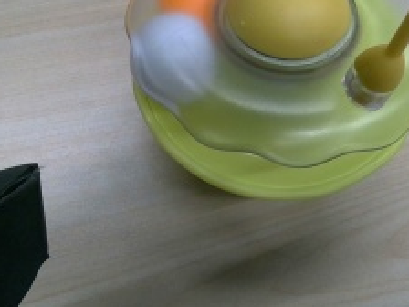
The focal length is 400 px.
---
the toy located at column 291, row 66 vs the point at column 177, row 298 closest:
toy located at column 291, row 66
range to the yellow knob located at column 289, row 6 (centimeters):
9.5
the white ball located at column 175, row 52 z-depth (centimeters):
10.1
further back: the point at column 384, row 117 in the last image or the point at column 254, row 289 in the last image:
point at column 254, row 289 in the last image
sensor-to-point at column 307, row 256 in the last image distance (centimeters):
13.8
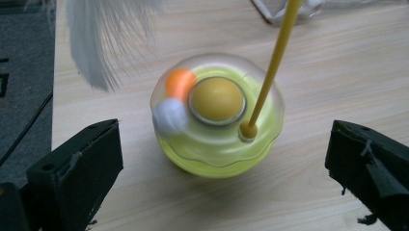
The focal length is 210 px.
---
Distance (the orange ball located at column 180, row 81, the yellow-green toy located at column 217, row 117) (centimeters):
3.6
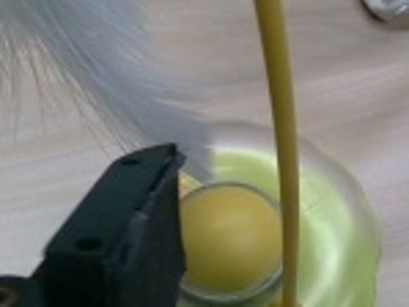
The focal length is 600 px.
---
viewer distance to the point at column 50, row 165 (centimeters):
24.4
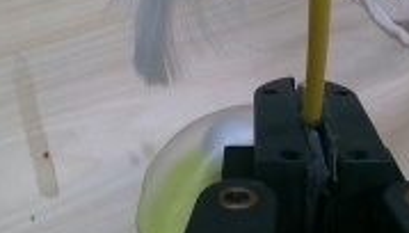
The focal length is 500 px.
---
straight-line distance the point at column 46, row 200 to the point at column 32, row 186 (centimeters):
1.1
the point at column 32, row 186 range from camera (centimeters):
26.2
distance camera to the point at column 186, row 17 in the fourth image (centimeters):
29.5
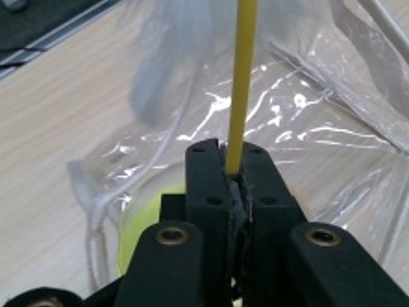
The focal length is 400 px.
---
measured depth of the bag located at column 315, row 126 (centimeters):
39.7
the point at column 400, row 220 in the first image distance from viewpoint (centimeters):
14.6
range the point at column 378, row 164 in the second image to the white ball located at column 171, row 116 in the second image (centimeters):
9.9
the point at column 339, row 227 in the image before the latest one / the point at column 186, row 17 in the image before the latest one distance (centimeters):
22.8
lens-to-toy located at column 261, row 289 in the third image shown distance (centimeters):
15.3
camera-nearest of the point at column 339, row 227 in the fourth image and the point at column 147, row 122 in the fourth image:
point at column 339, row 227 in the fourth image
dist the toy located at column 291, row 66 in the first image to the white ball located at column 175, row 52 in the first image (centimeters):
2.9
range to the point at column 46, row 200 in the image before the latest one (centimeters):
25.8
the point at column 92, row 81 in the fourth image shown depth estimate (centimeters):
28.3
